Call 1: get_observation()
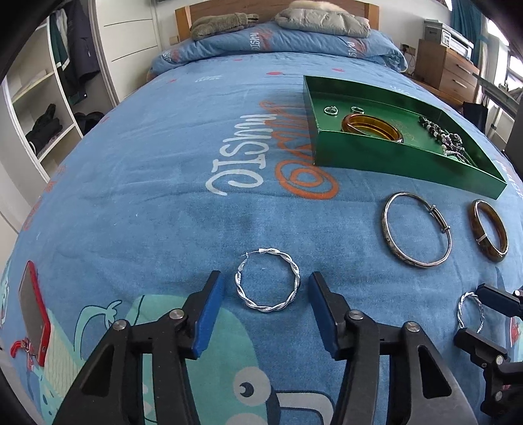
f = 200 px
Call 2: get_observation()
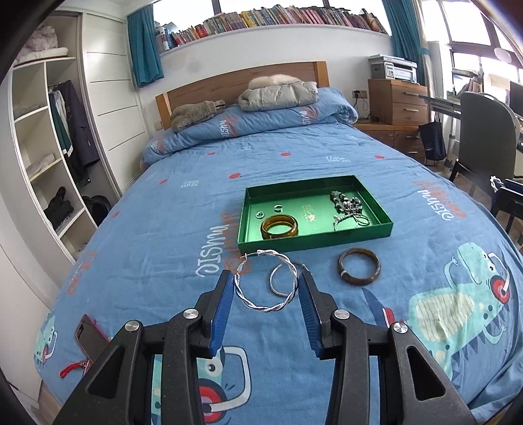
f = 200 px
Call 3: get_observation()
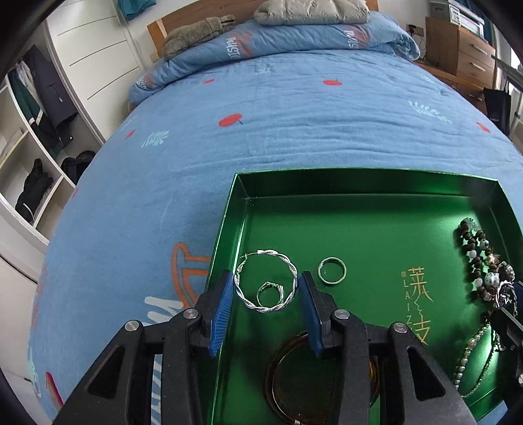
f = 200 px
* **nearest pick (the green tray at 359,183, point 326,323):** point 326,323
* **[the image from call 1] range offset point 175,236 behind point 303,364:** 0.050 m
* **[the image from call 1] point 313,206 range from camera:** 0.145 m
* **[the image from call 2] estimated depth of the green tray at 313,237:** 0.347 m
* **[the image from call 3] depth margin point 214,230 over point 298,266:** 0.036 m
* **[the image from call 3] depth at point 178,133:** 0.339 m
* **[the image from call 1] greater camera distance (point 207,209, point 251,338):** point 207,209
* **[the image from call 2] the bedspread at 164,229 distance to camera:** 0.509 m
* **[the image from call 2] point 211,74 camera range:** 1.384 m
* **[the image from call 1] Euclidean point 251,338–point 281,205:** 0.093 m
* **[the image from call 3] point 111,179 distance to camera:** 0.326 m
